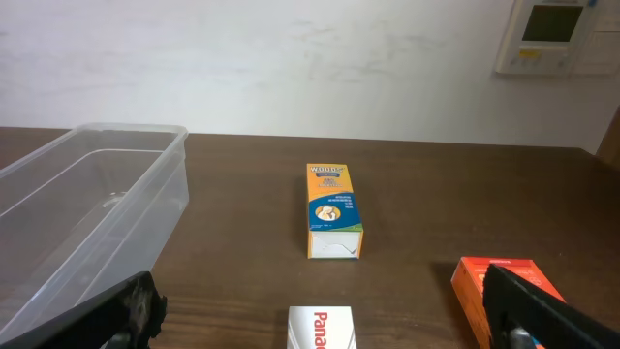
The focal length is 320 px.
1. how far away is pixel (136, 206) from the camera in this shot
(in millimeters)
278 millimeters
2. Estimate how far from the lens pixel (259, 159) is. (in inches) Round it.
21 inches
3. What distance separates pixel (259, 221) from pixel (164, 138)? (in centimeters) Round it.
15 centimeters
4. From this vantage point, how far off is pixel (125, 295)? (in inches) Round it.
3 inches
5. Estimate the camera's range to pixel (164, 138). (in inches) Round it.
15 inches
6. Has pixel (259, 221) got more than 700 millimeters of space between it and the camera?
No
